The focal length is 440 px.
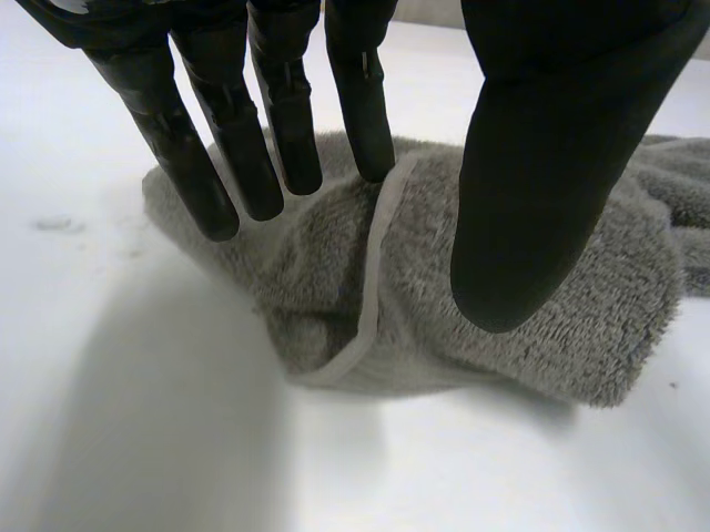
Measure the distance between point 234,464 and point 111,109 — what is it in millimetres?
313

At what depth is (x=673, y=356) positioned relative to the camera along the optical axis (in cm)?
23.6

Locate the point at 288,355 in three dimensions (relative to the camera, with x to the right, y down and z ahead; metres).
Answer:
(-0.030, 0.038, 0.193)

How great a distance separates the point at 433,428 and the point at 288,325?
0.255ft

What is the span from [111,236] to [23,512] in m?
0.139

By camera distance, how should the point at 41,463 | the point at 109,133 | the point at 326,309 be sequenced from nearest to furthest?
the point at 41,463, the point at 326,309, the point at 109,133

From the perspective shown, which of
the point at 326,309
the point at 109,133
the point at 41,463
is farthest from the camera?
the point at 109,133

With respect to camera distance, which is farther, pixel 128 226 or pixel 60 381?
pixel 128 226

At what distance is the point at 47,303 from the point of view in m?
0.200

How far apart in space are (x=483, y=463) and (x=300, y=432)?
76 millimetres

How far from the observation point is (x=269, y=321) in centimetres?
20.3

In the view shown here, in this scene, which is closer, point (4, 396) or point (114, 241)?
point (4, 396)

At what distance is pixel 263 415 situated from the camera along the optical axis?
17.7 cm

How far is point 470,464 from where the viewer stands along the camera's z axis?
0.582 ft

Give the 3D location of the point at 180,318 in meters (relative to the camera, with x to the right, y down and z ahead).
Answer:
(-0.082, 0.023, 0.203)

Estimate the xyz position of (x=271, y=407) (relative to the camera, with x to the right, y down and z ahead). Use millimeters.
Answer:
(-35, 57, 179)

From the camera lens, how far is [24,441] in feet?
0.517

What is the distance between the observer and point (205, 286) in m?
0.219

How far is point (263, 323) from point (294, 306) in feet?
0.060

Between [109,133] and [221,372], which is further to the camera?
[109,133]

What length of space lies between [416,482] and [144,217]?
0.666 feet

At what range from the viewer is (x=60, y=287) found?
20.7 centimetres

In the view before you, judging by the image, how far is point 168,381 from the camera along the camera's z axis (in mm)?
180
